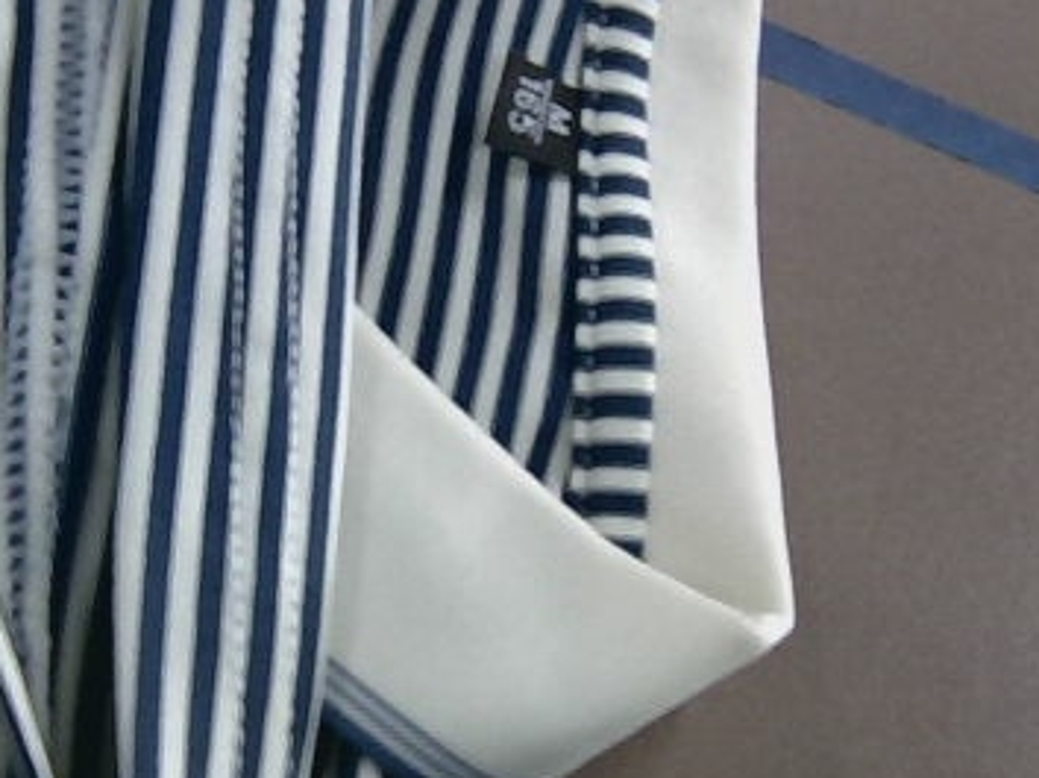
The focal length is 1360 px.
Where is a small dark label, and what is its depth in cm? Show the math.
Position in the image: (535, 110)
Endpoints: (497, 103), (577, 123)
Size in pixels = sqrt((577 - 497)^2 + (123 - 103)^2) = 82 px
Real size: about 1.2 cm
Distance = focal length * real size / size in pixels = 1360 * 1.2 / 82 = 19.9 cm
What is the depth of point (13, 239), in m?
0.159
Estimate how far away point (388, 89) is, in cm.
18.6
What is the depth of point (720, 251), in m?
0.193
